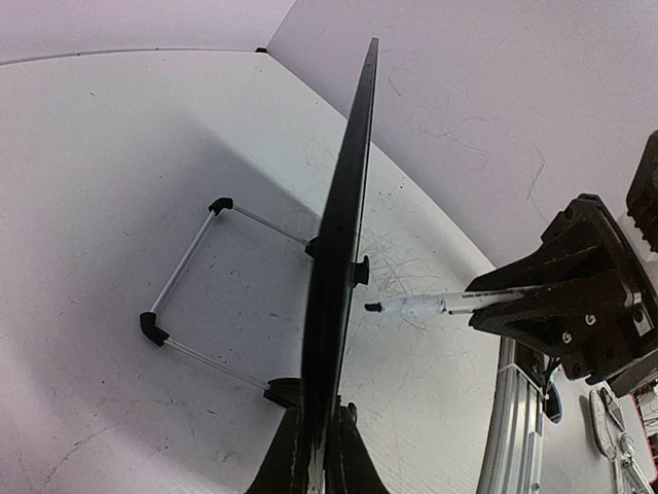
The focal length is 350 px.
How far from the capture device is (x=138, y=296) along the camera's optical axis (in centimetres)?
23.2

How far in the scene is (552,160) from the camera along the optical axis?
554 millimetres

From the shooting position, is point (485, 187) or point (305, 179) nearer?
point (305, 179)

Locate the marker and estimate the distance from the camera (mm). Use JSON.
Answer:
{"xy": [432, 303], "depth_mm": 146}

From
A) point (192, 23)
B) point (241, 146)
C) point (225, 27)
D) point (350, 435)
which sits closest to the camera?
point (350, 435)

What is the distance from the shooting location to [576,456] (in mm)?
403

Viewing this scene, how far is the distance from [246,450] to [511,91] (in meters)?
0.680

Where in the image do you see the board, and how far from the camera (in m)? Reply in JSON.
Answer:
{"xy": [344, 237], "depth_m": 0.064}

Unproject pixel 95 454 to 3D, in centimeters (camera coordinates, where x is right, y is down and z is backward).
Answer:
(-13.2, 12.5, -14.9)

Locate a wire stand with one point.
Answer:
(184, 259)

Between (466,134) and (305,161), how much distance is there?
13.55 inches

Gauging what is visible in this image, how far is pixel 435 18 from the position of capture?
56.0 centimetres

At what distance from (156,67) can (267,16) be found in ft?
1.074

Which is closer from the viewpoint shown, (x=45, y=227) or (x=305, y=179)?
(x=45, y=227)

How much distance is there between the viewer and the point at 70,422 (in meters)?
0.152

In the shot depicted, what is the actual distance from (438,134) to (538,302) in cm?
57.5

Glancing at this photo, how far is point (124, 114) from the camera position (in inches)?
13.41

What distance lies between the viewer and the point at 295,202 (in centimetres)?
41.2

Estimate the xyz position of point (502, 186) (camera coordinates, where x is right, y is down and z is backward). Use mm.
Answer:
(358, -106, -622)

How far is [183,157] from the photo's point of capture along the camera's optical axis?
0.352 metres
